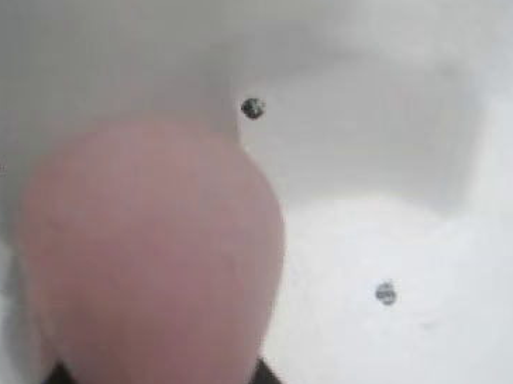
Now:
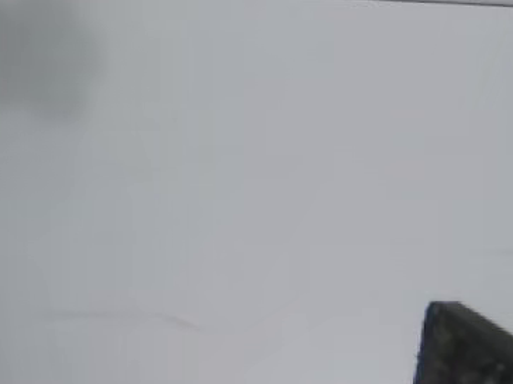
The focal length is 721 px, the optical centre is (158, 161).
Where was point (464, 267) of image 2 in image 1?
out of view
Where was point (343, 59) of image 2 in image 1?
out of view
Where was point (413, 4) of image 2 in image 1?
out of view
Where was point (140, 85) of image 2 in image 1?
out of view
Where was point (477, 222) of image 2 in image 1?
out of view
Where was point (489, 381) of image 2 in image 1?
on the gripper
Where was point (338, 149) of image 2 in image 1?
out of view
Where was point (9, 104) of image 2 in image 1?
out of view
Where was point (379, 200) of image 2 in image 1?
out of view
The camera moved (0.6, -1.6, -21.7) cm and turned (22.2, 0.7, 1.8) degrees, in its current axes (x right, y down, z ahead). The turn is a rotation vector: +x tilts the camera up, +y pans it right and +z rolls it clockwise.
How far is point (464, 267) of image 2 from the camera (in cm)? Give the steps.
Match in image 1: out of view, so can't triangulate
Depth by eye ≈ 39.2 cm
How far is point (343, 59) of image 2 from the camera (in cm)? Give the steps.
Match in image 1: out of view, so can't triangulate
Depth by eye ≈ 40.5 cm
